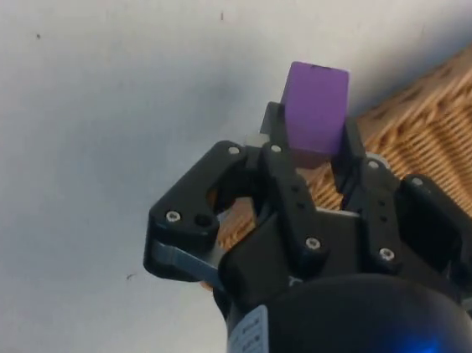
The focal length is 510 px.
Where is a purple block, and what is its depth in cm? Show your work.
Position in the image: (313, 113)
Endpoints: (305, 153), (321, 66)
Span in pixels = sqrt((321 - 305)^2 + (153 - 66)^2) = 88 px
Real span ≈ 4.0 cm
Distance = focal length * real span / span in pixels = 510 * 4.0 / 88 = 23.2 cm
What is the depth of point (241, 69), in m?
0.334
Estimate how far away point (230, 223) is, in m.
0.344
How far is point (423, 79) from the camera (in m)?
0.328
